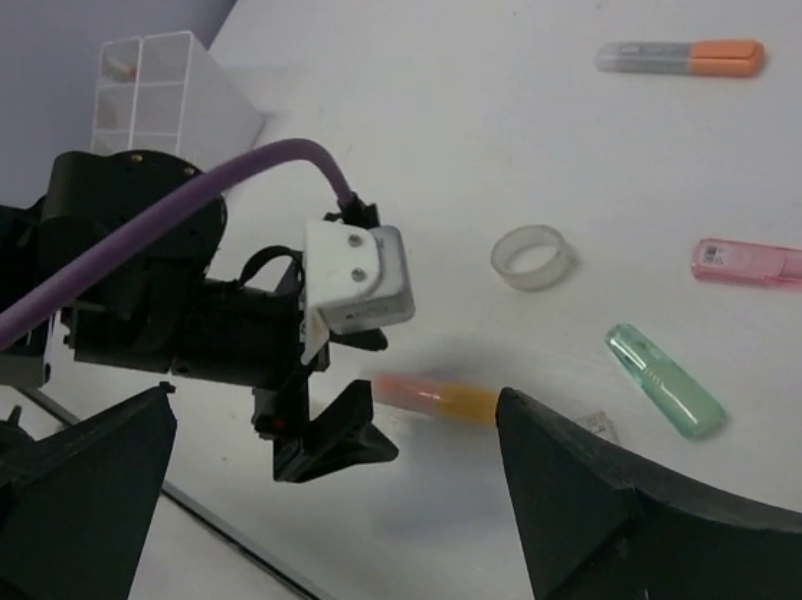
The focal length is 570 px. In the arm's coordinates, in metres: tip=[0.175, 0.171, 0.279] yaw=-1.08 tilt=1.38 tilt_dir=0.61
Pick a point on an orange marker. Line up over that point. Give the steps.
Orange marker: at (727, 56)
Spot straight below the gripper: (566, 528)
Offset right in the picture ~ 0.167 m
Offset up in the picture ~ 0.313 m
Picture right, in the arm's axes = (cos(yaw), sin(yaw)) = (cos(-1.08), sin(-1.08)) = (0.471, -0.882)
Picture up, in the arm's axes = (-sin(yaw), cos(yaw)) = (0.882, 0.471)
Move = offset right * picture right + offset up * picture up = 0.167 * (0.471, -0.882) + 0.313 * (0.882, 0.471) = (0.355, 0.000) m
New position = tip + move = (0.175, 0.171) + (0.355, 0.000) = (0.530, 0.171) m
Distance to move = sqrt(0.355**2 + 0.000**2) = 0.355 m
Lined up before the move (within 0.02 m)? 0.355 >= 0.02, so no
